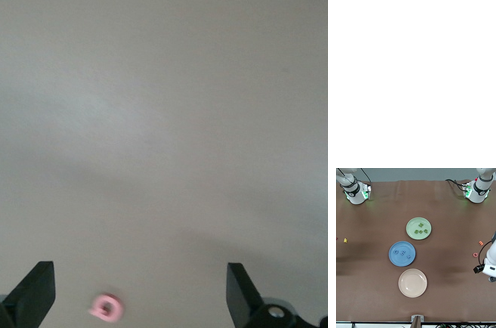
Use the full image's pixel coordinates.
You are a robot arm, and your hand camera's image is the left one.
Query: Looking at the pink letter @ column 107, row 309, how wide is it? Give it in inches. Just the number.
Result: 1.6
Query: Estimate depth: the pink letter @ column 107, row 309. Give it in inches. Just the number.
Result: 14.6
